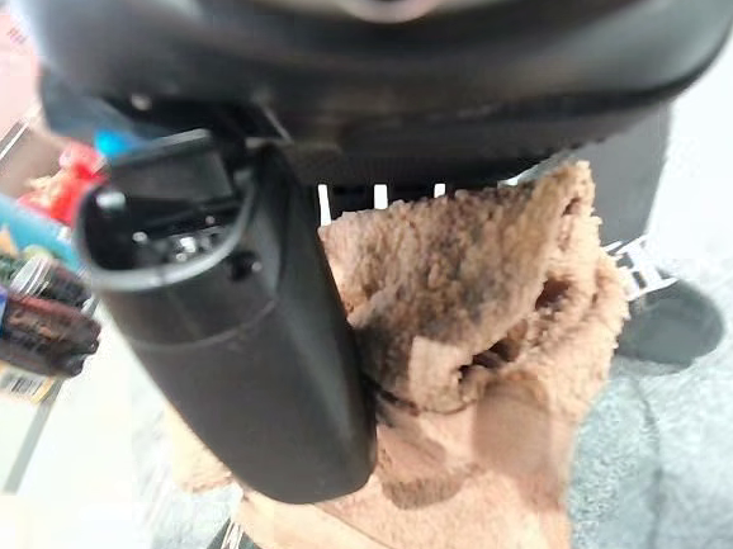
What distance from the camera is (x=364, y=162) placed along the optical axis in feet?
0.24

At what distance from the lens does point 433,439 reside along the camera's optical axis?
0.286 feet

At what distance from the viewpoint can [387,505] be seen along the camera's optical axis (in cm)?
10.7

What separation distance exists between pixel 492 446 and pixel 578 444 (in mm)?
73

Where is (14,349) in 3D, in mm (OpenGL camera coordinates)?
(-305, -65, -333)

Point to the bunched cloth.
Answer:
[477, 318]

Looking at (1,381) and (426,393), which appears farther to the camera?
(1,381)

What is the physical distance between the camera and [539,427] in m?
0.09

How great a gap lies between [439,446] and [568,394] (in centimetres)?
3.2

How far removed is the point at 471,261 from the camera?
0.240 ft

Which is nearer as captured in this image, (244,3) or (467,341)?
(244,3)

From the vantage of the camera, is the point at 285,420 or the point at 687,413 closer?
the point at 285,420

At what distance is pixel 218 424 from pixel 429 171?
60 millimetres

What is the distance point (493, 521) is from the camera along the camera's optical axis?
0.310 feet

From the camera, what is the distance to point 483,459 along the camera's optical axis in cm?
9.0

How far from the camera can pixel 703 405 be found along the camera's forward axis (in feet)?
0.41

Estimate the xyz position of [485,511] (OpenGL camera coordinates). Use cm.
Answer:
(3.0, -6.0, -9.5)

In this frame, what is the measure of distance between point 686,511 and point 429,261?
4.92 inches
